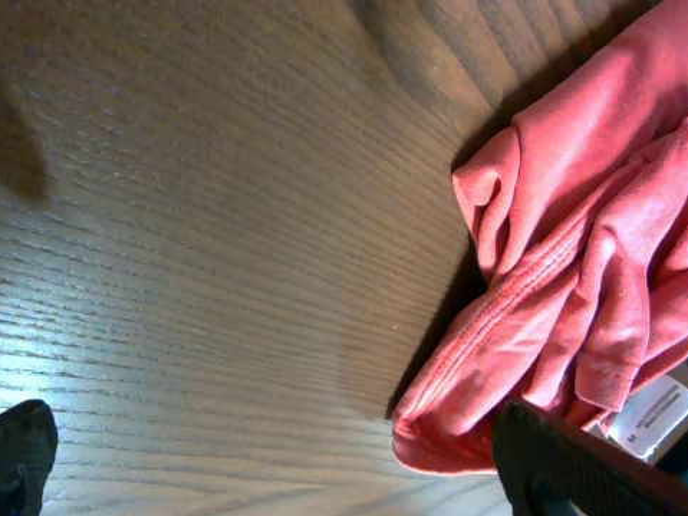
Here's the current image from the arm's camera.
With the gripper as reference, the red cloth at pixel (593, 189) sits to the right.
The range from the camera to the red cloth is 8 inches.
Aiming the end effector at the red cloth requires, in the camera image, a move up.
